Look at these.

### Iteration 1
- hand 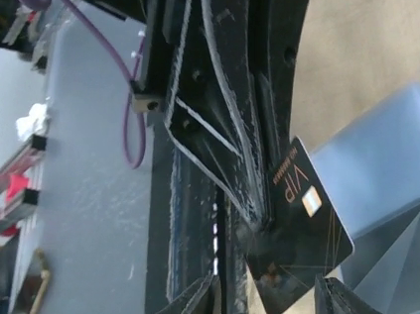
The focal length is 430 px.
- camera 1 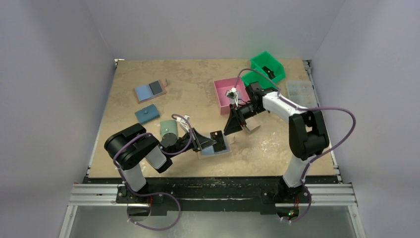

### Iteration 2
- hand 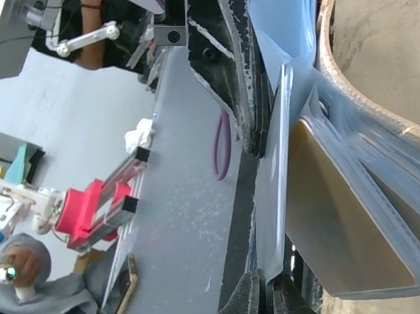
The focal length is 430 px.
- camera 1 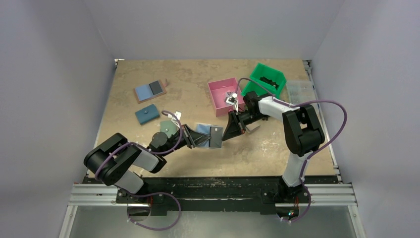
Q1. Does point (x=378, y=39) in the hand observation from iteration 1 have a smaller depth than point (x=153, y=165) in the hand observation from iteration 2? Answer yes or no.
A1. Yes

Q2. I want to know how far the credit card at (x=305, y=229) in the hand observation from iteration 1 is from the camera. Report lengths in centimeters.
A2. 17.0

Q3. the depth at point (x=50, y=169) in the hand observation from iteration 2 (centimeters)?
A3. 305.3

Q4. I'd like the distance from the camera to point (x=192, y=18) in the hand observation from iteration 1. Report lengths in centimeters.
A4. 19.7

